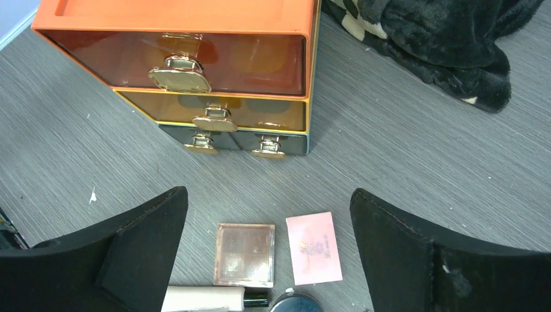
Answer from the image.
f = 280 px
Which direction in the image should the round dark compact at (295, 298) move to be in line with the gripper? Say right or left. left
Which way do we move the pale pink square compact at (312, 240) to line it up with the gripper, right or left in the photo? left
